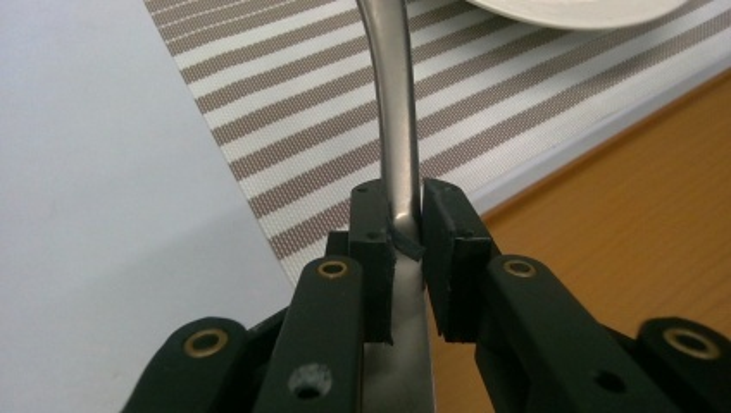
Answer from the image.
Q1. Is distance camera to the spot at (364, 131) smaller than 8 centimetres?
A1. no

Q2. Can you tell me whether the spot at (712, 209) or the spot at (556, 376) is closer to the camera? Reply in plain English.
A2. Of the spot at (556, 376) and the spot at (712, 209), the one nearer the lens is the spot at (556, 376).

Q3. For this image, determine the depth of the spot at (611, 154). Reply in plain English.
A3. The depth of the spot at (611, 154) is 19.7 centimetres.

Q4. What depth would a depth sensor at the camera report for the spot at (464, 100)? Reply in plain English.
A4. The camera's distance to the spot at (464, 100) comes out to 21.1 centimetres.

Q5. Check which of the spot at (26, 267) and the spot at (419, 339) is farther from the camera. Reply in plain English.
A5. Given the spot at (26, 267) and the spot at (419, 339), the farther one from the lens is the spot at (26, 267).

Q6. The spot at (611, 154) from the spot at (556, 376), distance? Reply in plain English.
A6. The Euclidean distance from the spot at (611, 154) to the spot at (556, 376) measures 18.8 centimetres.

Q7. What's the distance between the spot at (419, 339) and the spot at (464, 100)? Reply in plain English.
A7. From the spot at (419, 339) to the spot at (464, 100) it is 15.7 centimetres.

